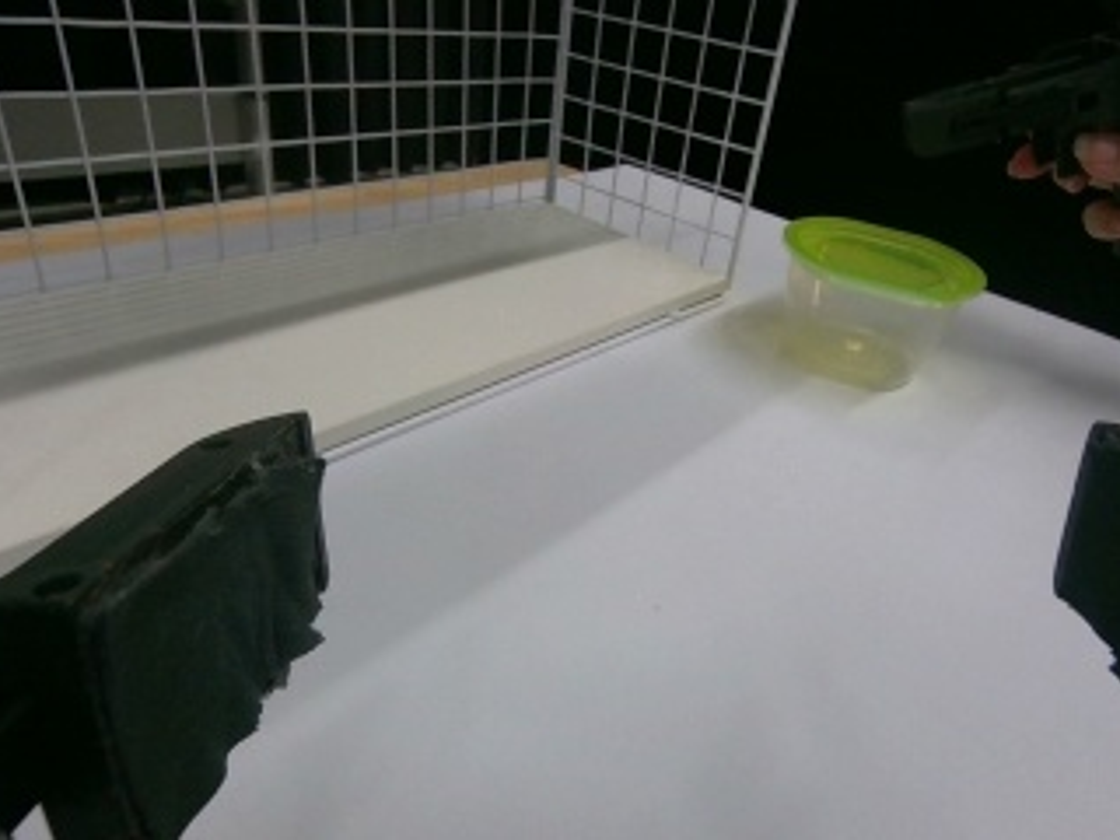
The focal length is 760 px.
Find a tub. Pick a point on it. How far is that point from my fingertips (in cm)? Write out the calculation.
Where the fingertips would meet: pixel (684, 470), depth ~ 11.4 cm
Tub: pixel (880, 292), depth ~ 36.2 cm
Ahead = object depth - fingertip depth = 36.2 - 11.4 = 24.8 cm
Right of the fingertips ~ 11.5 cm
Down from the fingertips ~ -6.9 cm
Distance = sqrt(ahead**2 + right**2 + down**2) = sqrt(24.8**2 + 11.5**2 + (-6.9)**2) = 28.2 cm
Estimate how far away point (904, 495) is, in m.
0.319
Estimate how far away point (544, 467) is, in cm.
29.8
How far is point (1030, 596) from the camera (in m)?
0.276
